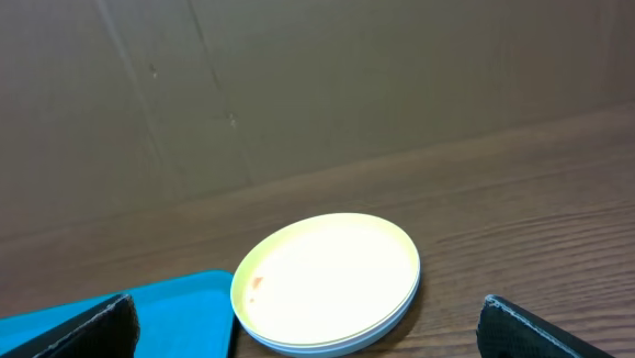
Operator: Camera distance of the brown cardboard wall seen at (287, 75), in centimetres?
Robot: About 57.1 cm.
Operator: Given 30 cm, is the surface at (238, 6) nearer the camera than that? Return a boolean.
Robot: False
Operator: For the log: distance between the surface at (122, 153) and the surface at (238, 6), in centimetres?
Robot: About 33.4 cm.
